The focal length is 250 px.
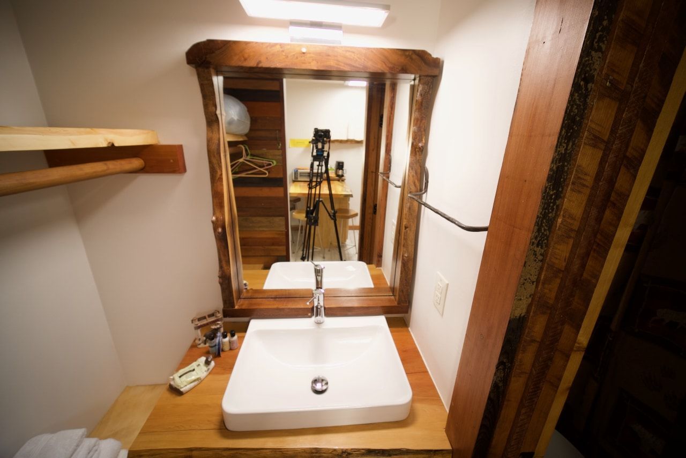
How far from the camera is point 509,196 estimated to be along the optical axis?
45 cm

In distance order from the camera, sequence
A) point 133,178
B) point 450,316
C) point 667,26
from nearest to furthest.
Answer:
point 667,26 → point 450,316 → point 133,178

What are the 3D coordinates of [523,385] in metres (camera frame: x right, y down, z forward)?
(0.36, 0.31, 0.49)

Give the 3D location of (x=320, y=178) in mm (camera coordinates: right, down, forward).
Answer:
(-93, -206, 1007)

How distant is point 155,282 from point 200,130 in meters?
0.65

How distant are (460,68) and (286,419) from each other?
3.50 feet

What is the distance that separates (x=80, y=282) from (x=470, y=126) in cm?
144

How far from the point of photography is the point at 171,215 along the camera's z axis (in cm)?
94

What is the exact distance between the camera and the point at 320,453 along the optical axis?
658mm

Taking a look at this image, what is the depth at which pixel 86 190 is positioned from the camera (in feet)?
2.94

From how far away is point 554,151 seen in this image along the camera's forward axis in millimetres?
372

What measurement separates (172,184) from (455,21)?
1.05 meters

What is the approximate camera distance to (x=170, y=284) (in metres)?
1.02

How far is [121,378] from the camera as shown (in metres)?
1.14

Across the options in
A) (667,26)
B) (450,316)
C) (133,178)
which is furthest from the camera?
(133,178)

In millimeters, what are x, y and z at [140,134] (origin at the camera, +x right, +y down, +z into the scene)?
(-636, -296, 776)

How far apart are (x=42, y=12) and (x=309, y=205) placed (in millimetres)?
974

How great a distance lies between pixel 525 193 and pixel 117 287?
4.61 ft

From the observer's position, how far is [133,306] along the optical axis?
3.44 ft

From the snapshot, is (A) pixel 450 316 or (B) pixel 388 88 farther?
(B) pixel 388 88

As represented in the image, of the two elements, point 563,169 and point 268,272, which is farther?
point 268,272

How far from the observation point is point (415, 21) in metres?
0.81

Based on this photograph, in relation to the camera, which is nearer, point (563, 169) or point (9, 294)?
point (563, 169)
